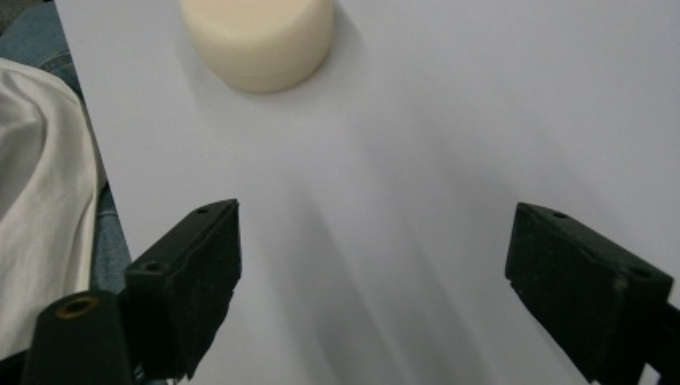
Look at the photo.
So how far away from us is the bar located at 259,39 in this picture?
=> I'd say 13.5 cm.
Nearer to camera: the spot at 313,353, or the spot at 584,61?
=> The spot at 313,353 sits closer.
Measure how far the spot at 313,353 and the bar located at 259,39 are from each other.
=> Just about 12.2 cm.
So is the spot at 422,348 further from the camera than 10 cm, would you say?
=> yep
Is the spot at 355,201 out past 40 cm from the camera?
=> nope
